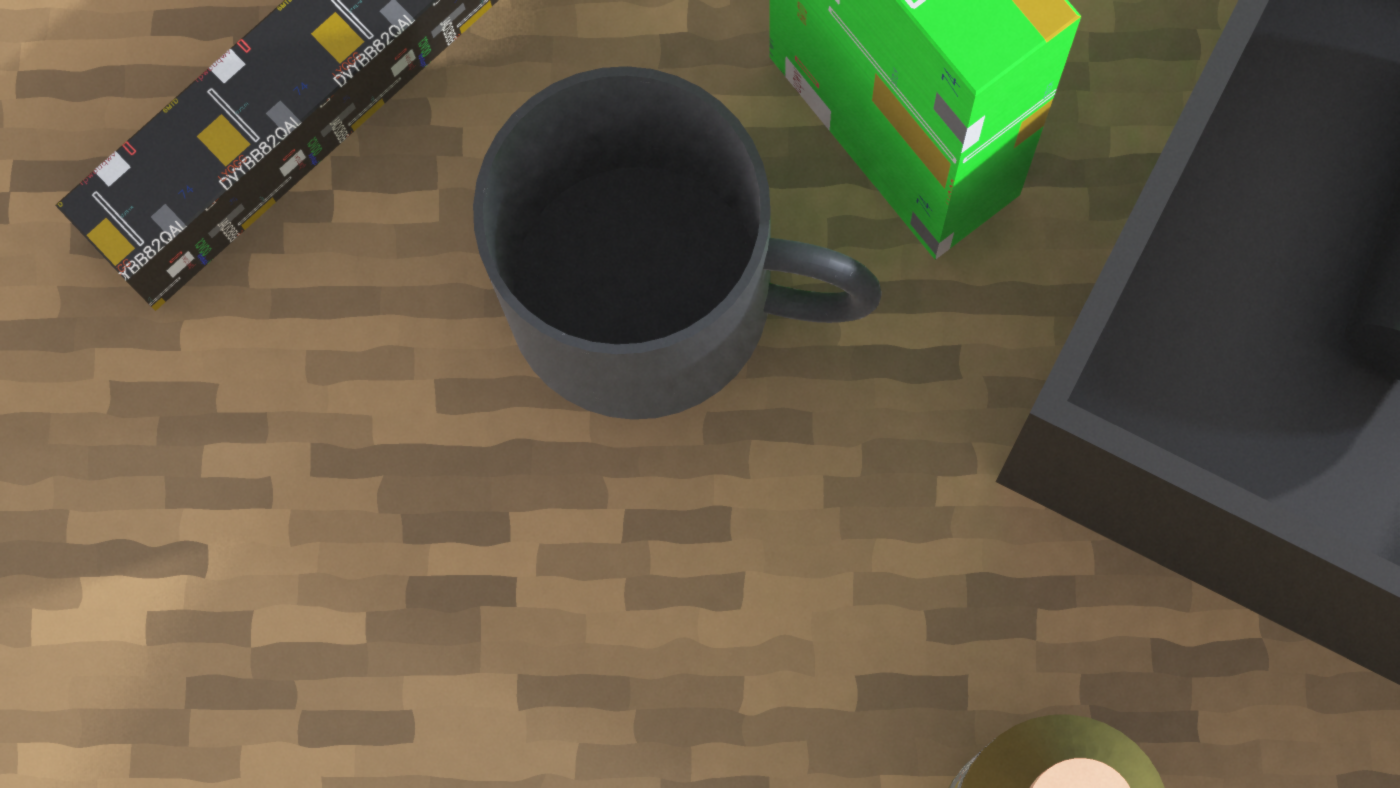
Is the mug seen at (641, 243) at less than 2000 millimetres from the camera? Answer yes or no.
yes
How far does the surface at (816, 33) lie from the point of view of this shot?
844 millimetres
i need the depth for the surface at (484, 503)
898 millimetres
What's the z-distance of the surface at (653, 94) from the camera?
834 millimetres
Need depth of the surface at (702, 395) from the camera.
892 millimetres
